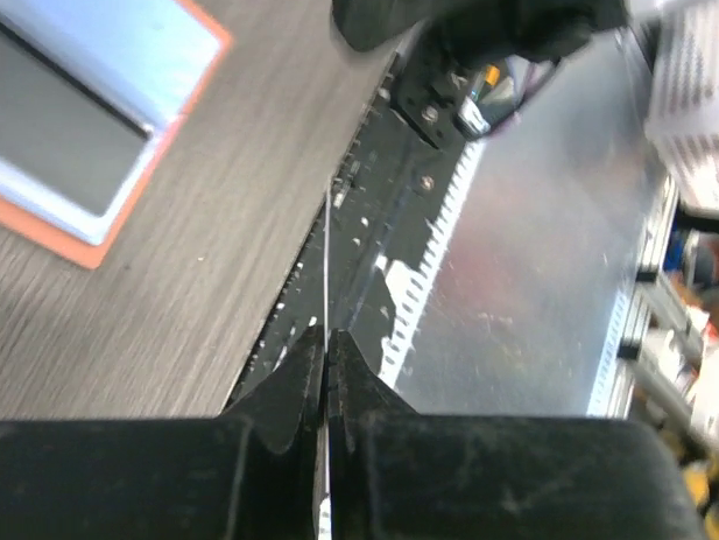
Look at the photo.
The camera sees pixel (x=358, y=48) at a depth of 4 in.
Of pixel (x=484, y=113) and pixel (x=407, y=365), the one in front from the camera's view is pixel (x=407, y=365).
The depth of pixel (x=481, y=95) exceeds that of pixel (x=202, y=320) by 7 in.
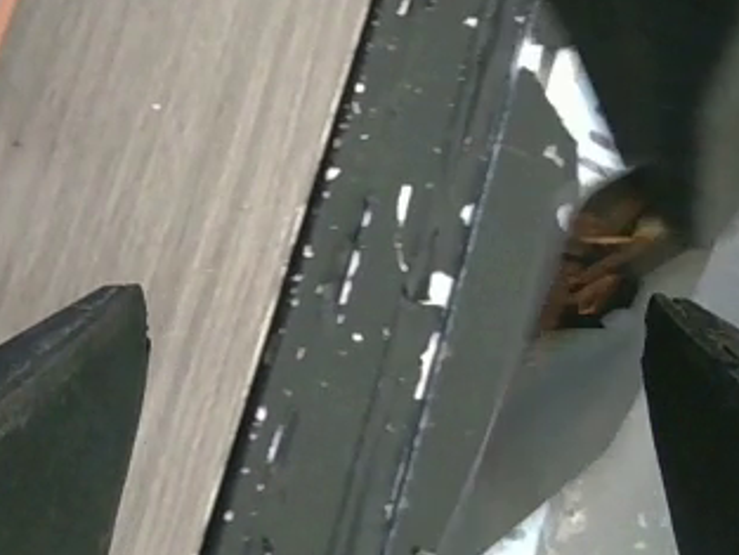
The camera sees pixel (x=324, y=41) at a depth of 13 in.
Of pixel (x=159, y=492) and pixel (x=530, y=312), the one in front from the camera's view is pixel (x=159, y=492).
The depth of pixel (x=567, y=393) exceeds that of pixel (x=152, y=258) by 3 in.
